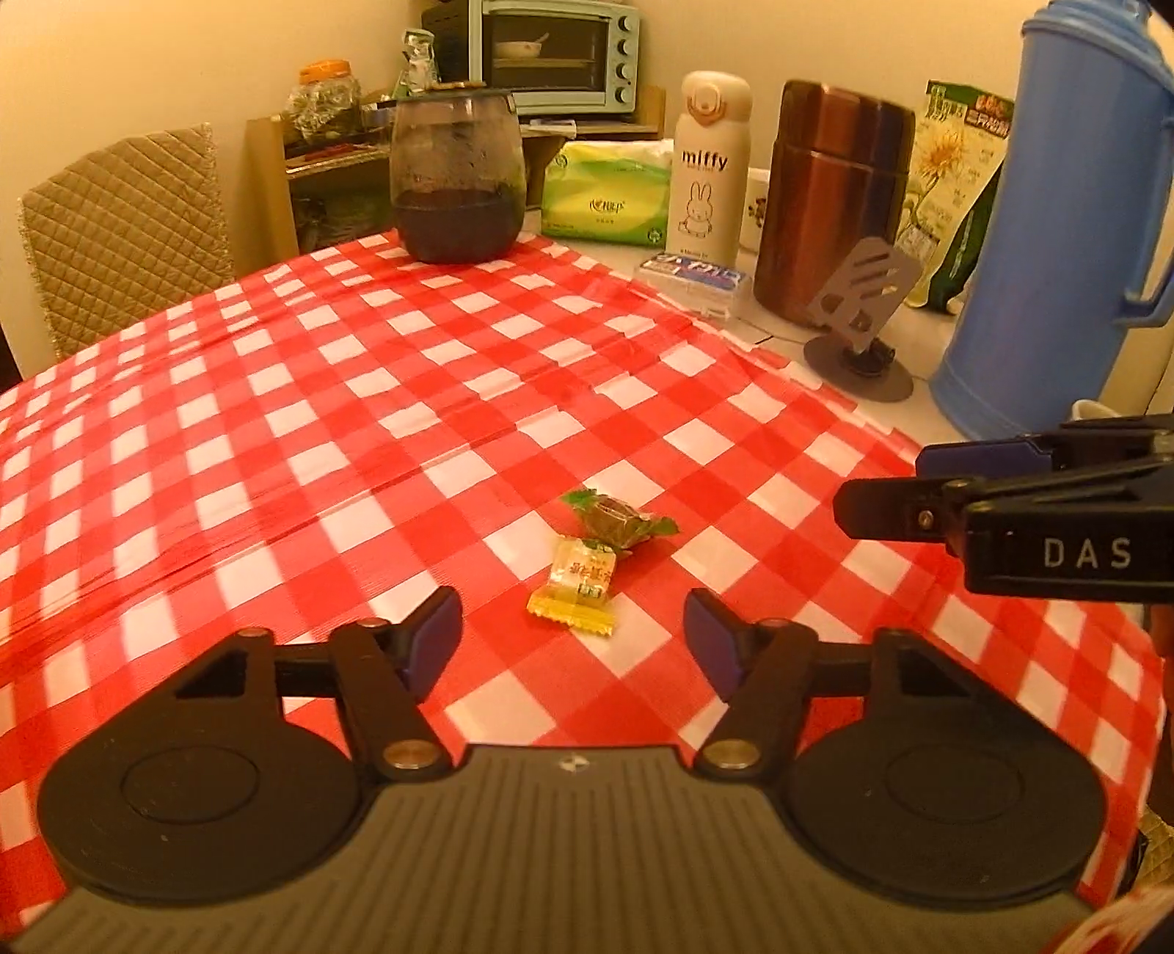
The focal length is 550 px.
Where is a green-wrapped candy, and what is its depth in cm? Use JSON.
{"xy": [618, 518], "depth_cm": 21.9}
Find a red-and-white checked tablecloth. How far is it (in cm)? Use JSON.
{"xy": [309, 412], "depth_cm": 29.2}
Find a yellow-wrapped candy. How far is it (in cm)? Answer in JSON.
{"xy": [577, 584], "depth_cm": 19.9}
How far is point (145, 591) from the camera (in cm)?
18.8
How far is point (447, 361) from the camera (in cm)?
33.4
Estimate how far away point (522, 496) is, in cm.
24.7
